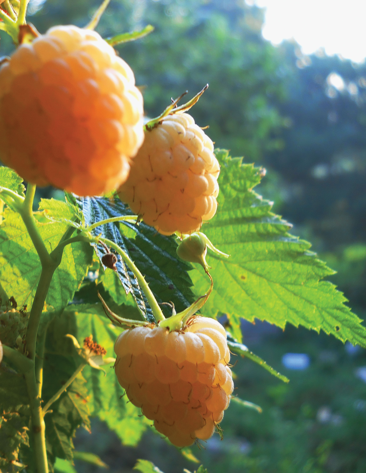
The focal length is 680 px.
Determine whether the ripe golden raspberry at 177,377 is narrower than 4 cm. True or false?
true
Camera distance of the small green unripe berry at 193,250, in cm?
12.0
